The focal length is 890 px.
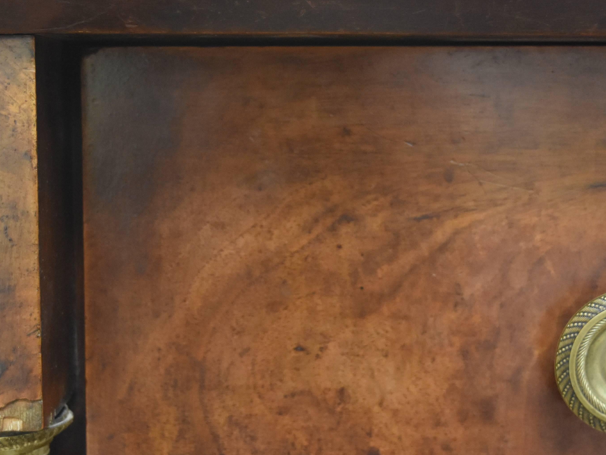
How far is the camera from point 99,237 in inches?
13.6

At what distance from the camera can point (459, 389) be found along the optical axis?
1.14ft

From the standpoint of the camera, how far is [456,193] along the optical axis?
35 cm

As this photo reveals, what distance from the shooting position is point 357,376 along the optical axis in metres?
0.34

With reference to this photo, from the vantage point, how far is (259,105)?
1.14 ft

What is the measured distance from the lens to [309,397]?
0.34m

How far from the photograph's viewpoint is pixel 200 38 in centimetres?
35

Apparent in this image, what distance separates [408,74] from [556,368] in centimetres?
13

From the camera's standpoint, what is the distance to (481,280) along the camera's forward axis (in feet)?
1.14

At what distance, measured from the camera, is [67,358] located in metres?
0.36

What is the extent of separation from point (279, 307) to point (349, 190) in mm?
53

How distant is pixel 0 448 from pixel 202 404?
8cm

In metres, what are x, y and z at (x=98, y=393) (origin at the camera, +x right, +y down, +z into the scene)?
(-0.08, 0.07, 0.35)

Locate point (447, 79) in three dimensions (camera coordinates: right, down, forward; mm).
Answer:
(56, -57, 349)

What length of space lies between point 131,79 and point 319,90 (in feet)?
0.24

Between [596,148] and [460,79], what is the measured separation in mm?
59

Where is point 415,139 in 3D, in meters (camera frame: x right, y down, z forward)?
(0.04, -0.03, 0.35)

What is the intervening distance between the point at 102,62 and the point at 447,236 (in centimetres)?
15
